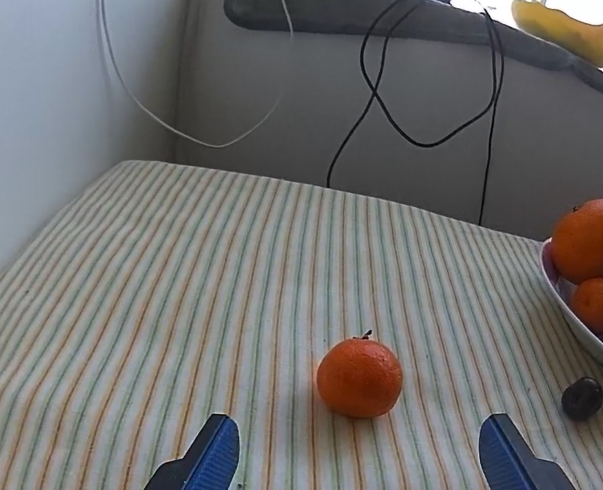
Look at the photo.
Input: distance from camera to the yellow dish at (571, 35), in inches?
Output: 16.7 inches from the camera.
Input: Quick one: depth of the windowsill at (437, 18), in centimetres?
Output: Roughly 43.0 centimetres from the viewpoint.
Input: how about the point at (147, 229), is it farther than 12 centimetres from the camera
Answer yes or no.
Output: yes
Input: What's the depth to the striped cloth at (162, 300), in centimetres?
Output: The camera is 22.4 centimetres from the striped cloth at (162, 300).
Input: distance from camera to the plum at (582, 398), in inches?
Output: Maybe 7.1 inches.
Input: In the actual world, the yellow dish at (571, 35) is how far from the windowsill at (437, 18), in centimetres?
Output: 18.9 centimetres or so.
